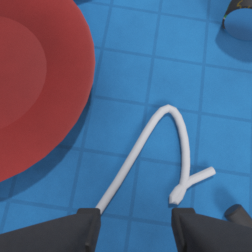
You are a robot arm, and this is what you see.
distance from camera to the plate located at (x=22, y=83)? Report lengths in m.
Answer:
0.168 m.
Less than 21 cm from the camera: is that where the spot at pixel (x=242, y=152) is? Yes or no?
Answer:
Yes.
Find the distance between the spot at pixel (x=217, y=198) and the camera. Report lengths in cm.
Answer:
15.6 cm.
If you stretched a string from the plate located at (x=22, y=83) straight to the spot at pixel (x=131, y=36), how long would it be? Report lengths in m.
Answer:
0.085 m.
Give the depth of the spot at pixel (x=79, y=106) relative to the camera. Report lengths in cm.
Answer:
15.2 cm.
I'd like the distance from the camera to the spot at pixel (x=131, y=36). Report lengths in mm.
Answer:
183 mm.
